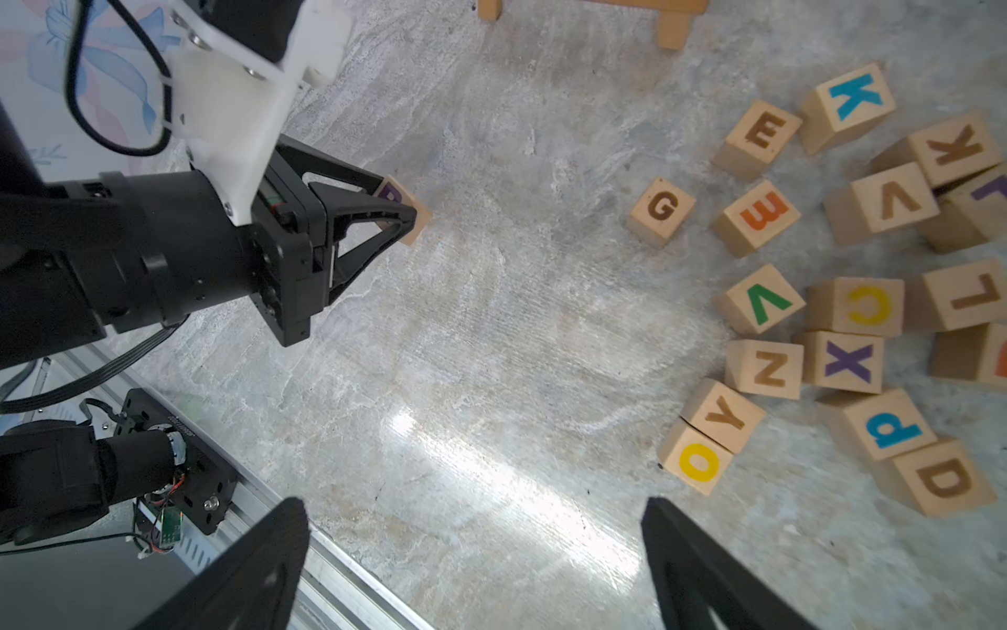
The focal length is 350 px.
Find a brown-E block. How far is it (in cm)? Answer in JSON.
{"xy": [753, 145], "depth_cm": 21.8}
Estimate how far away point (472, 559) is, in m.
0.286
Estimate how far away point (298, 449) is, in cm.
35.2
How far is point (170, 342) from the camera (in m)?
0.427
